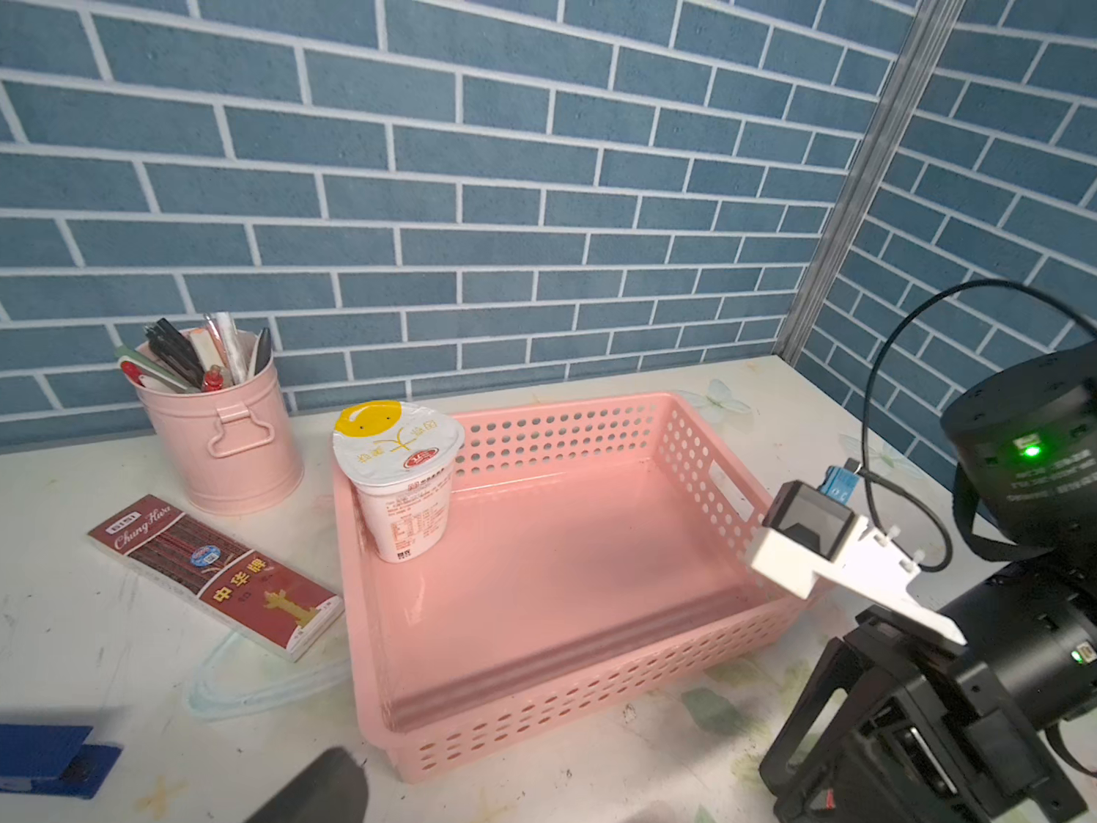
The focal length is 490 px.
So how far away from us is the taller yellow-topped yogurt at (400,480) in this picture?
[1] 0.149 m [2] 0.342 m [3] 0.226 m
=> 2
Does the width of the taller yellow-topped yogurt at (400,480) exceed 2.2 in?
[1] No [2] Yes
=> 2
